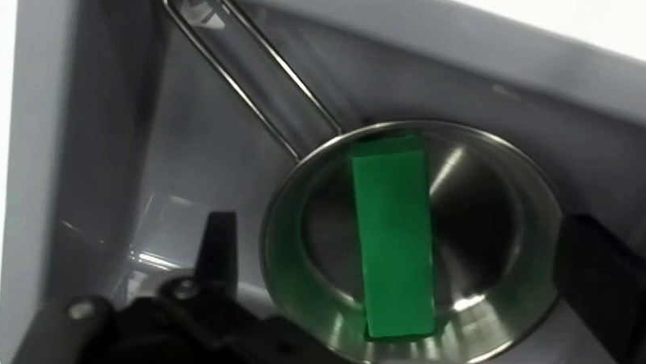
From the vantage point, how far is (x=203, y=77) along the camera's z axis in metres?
0.231

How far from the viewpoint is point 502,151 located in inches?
8.54

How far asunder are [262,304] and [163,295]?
6.61 inches

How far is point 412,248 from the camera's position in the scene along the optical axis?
0.243m

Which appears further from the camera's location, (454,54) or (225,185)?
(225,185)

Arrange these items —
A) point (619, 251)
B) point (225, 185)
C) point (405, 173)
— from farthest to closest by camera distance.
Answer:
point (225, 185)
point (405, 173)
point (619, 251)

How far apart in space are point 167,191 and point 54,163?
8.5 centimetres

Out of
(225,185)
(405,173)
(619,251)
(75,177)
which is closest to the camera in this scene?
(619,251)

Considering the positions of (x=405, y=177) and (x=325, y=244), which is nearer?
(x=405, y=177)

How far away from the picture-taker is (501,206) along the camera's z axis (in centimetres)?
24.4

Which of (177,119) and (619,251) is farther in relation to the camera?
(177,119)

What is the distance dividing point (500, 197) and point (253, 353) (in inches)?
6.82

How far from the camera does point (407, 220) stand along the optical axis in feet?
0.778

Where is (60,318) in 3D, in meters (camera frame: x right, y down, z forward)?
(-0.046, 0.024, 0.102)

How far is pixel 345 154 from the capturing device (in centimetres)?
23.1

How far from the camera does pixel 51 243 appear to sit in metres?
0.192

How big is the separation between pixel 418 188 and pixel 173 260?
122mm

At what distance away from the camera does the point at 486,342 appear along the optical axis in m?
0.257

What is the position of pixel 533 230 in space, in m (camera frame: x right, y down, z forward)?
(0.084, 0.019, 0.241)

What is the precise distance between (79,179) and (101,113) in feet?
0.078

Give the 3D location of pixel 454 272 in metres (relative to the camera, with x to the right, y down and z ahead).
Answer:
(0.057, 0.039, 0.260)

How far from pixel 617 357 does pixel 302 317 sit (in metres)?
0.142

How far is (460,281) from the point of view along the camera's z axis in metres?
0.261
